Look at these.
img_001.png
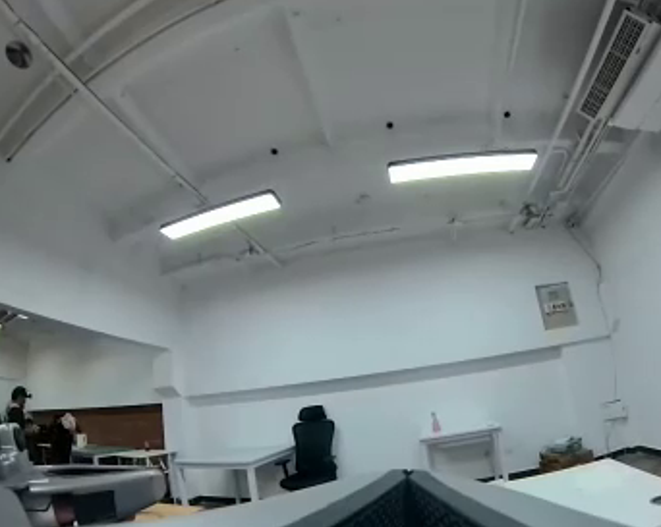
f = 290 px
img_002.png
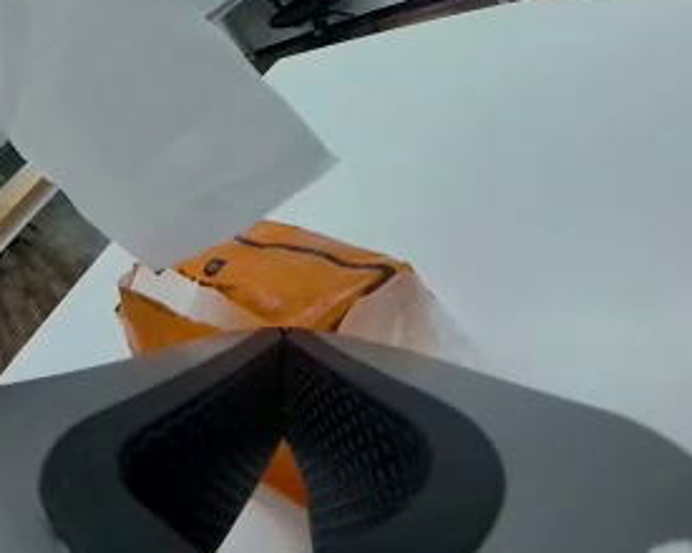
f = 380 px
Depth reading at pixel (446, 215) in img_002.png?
The depth is 0.20 m.

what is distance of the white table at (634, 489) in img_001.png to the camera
Roughly 0.32 m from the viewpoint.

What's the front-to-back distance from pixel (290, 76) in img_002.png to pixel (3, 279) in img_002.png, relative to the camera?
My estimate is 2.05 m.

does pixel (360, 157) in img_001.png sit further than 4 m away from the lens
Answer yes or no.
No

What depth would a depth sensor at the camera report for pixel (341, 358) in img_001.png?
Approximately 2.96 m.

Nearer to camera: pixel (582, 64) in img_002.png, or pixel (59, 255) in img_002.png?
Closer: pixel (582, 64) in img_002.png

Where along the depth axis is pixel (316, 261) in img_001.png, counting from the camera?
Approximately 3.51 m.

